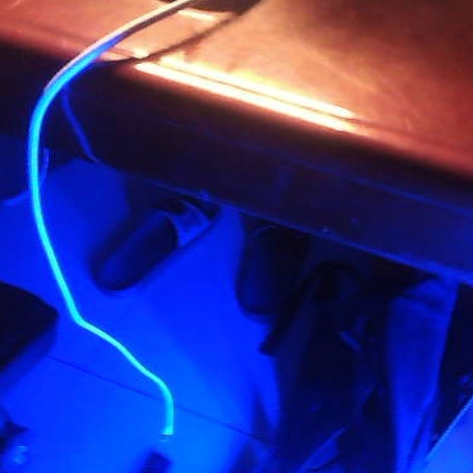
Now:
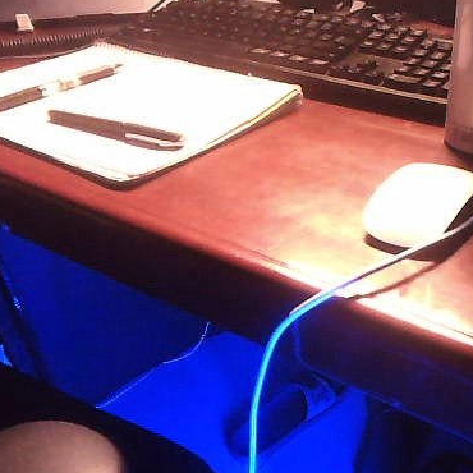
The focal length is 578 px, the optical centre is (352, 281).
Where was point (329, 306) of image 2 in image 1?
[94, 73]
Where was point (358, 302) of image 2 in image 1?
[135, 67]
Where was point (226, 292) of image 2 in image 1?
out of view
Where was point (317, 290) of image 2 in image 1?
[75, 56]
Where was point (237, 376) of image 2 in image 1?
[94, 209]
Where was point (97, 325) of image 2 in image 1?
out of view
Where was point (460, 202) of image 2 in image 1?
out of view
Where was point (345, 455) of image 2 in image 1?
[225, 277]
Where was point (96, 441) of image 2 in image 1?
out of view
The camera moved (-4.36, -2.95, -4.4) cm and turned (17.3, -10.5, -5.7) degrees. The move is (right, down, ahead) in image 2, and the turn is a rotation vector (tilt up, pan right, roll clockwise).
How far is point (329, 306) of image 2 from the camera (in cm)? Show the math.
Same point in image 1: (94, 73)
Lens distortion: small
With the camera's turn undone = (94, 73) rotated by (-17.3, 10.5, 5.7) degrees = (235, 246)
Parallax in x = 235 - 329 = -94 px
Pixels from centre = 235 - 352 = -117 px
Depth = (focal length * move right - pixels from centre * move ahead) / parallax = (578 * (-4.36) - (-117) * (-4.4)) / (-94) = (-2520.08 - 514.8) / (-94) = -3034.88 / (-94) = 32.3 cm
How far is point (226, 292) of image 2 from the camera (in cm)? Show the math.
Same point in image 1: out of view, so can't triangulate
Depth by eye: about 36.8 cm
